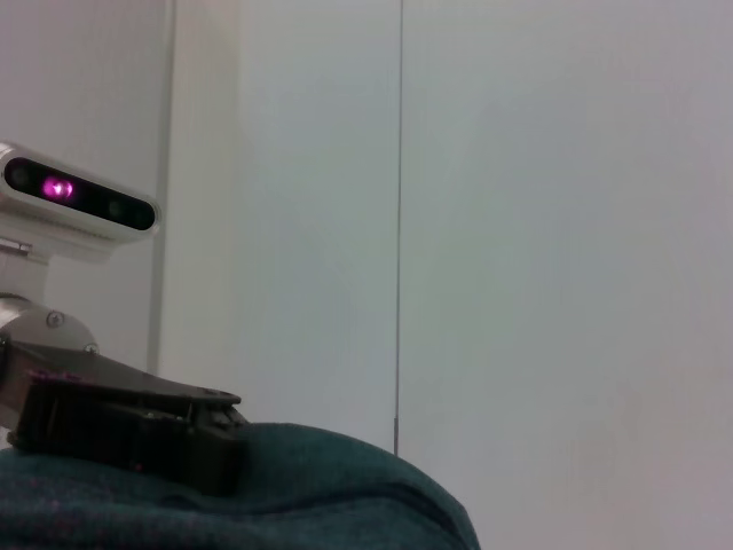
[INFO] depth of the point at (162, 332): 1315 mm
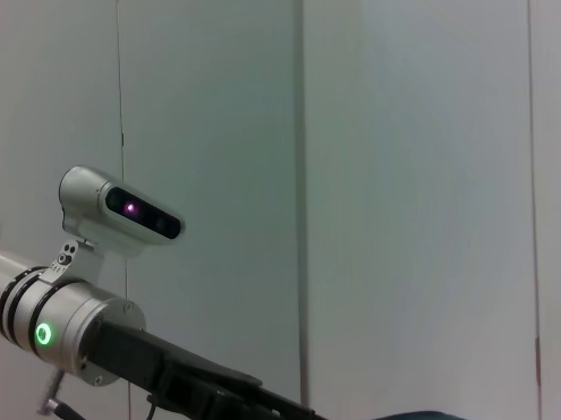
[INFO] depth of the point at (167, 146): 1355 mm
